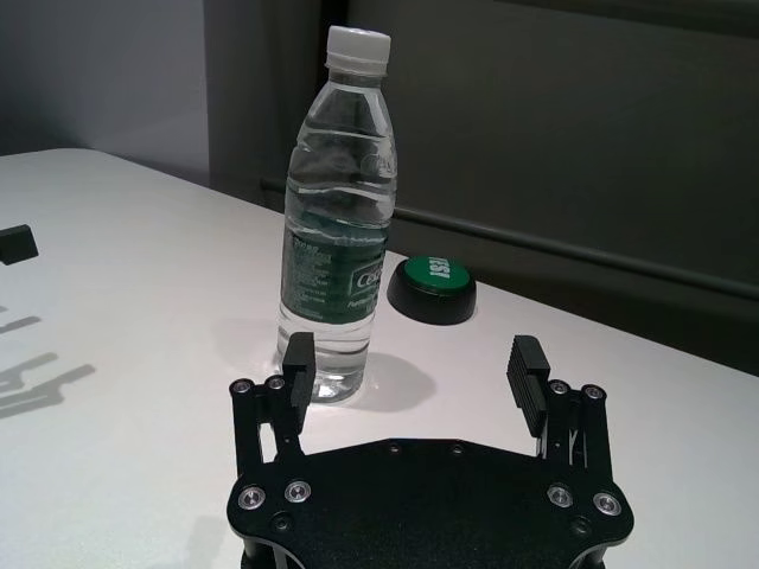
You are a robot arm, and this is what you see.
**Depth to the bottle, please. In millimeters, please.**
246mm

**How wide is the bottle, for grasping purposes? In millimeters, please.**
59mm

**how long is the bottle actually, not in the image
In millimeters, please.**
226mm

